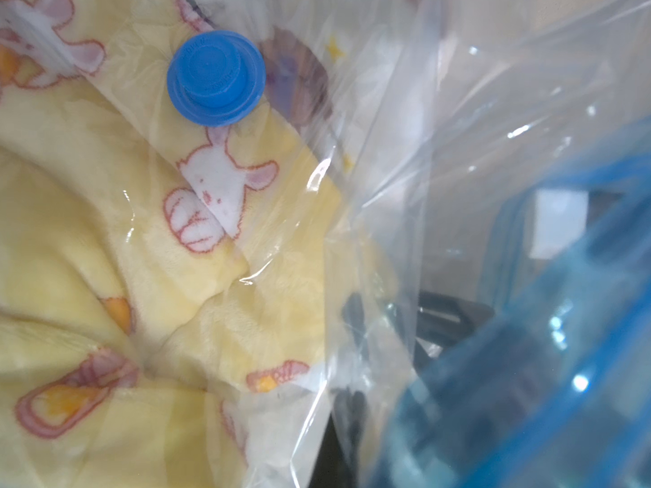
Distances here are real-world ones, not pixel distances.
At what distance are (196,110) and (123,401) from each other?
153mm

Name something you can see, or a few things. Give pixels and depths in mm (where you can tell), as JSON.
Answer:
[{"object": "vacuum bag", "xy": [449, 136]}, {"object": "round blue stepped valve cap", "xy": [215, 79], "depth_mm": 156}]

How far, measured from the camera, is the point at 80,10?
0.17 metres

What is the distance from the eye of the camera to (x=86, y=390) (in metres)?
0.18

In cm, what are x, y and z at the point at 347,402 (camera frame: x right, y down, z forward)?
(0.7, 4.2, 8.7)

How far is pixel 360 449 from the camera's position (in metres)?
0.07

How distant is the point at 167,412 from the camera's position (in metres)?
0.19

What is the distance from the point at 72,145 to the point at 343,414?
190mm

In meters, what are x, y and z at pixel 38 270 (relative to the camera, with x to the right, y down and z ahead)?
(-0.143, 0.012, 0.169)

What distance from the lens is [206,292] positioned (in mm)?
191

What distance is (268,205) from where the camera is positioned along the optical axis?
17.6cm

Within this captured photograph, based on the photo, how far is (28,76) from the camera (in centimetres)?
17.4

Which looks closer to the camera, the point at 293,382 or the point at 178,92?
the point at 178,92

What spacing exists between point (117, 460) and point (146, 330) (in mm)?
61

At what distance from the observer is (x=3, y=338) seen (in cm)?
16.6

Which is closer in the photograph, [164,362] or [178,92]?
[178,92]

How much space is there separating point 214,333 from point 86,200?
0.317ft
